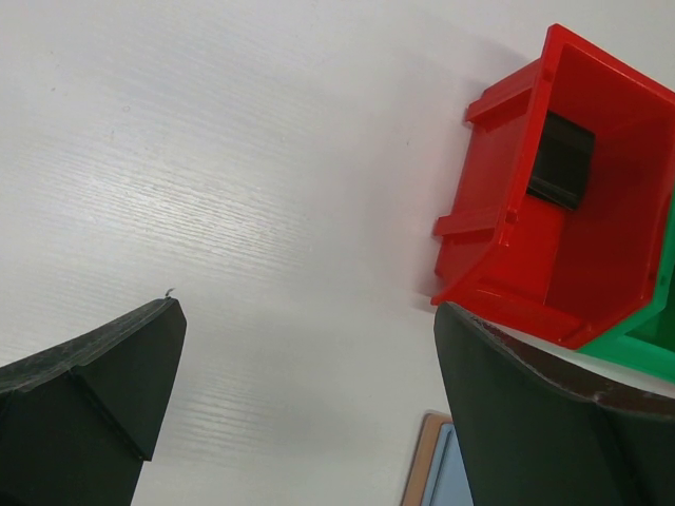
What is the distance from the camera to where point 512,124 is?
28.9 centimetres

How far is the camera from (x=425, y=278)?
0.33m

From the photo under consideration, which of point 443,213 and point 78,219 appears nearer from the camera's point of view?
point 78,219

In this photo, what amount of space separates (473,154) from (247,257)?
17.6 cm

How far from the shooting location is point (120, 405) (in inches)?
4.05

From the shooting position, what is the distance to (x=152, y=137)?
27.1 cm

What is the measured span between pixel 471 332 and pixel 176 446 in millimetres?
225

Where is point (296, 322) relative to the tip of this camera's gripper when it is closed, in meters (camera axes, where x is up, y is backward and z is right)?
(-0.027, -0.147, -0.017)

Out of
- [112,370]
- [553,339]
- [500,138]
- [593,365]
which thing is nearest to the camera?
[112,370]

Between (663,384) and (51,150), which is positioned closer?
(51,150)

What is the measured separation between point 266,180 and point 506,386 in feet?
0.75

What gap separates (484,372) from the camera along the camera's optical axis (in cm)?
10.3

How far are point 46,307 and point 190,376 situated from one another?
9.0 cm

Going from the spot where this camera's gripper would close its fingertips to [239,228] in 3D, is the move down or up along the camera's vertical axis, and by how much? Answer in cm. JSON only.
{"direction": "up", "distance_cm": 3.4}

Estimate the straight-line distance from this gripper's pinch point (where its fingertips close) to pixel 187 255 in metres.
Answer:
0.15

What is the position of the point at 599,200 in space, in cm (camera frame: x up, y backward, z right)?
(3.8, -34.3, 19.3)

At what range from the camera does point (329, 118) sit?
0.31m

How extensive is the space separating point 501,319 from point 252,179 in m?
0.19

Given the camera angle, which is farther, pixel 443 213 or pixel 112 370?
pixel 443 213

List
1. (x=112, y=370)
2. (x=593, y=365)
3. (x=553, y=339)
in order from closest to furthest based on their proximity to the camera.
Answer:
(x=112, y=370)
(x=553, y=339)
(x=593, y=365)

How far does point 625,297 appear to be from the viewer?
29.9cm

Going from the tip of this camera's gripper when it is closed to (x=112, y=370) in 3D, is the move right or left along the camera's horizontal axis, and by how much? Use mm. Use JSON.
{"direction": "left", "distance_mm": 40}

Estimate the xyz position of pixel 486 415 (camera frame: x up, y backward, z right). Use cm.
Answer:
(-3.6, -10.2, 3.3)

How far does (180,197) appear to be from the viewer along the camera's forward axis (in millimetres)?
275

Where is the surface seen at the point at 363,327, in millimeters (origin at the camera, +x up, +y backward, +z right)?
(-50, -311, 17)

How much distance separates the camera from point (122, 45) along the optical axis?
0.27 metres

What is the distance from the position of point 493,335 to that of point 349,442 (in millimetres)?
225
